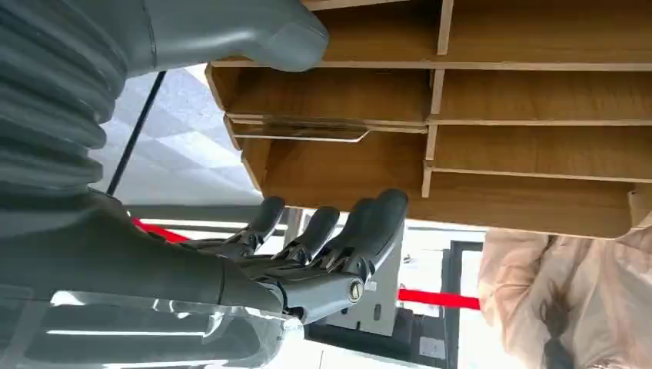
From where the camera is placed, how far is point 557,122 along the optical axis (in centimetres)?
12.9

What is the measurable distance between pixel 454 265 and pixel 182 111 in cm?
285.8

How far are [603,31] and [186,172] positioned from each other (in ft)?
11.520

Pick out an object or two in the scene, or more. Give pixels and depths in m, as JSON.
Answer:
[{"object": "holder", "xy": [531, 153], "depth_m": 0.152}]

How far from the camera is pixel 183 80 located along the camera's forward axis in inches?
72.29

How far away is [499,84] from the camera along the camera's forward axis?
0.139 metres

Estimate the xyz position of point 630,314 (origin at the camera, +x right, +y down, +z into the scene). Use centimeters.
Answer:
(53.5, 22.4, 57.9)

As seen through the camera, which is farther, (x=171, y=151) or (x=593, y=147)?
(x=171, y=151)

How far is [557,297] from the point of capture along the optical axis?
0.673 metres

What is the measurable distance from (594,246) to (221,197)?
3684mm

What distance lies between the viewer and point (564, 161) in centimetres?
14.8

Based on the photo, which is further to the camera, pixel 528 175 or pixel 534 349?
pixel 534 349

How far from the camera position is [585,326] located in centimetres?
61.7

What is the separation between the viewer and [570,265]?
0.672 meters

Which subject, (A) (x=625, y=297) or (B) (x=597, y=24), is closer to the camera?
(B) (x=597, y=24)

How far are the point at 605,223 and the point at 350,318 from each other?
0.985 meters

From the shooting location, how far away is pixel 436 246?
3.479 metres

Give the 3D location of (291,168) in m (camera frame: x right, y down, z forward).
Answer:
(-0.021, -0.011, 0.205)
